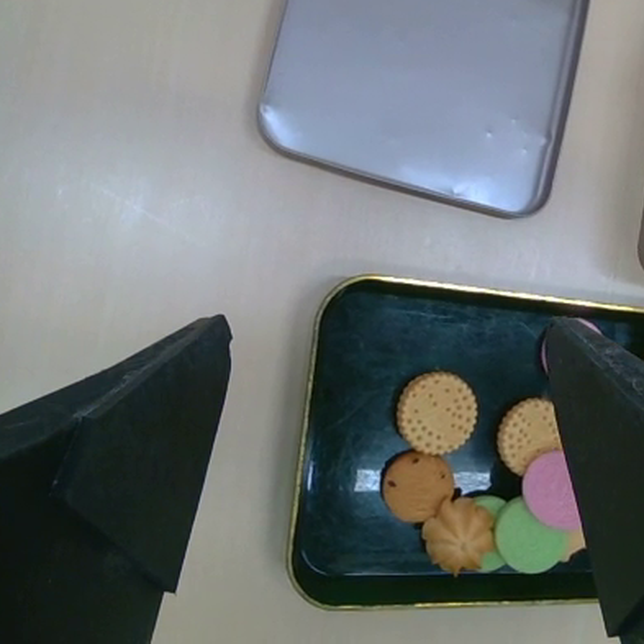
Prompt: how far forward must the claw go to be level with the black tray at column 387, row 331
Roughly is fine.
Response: approx. 12 centimetres

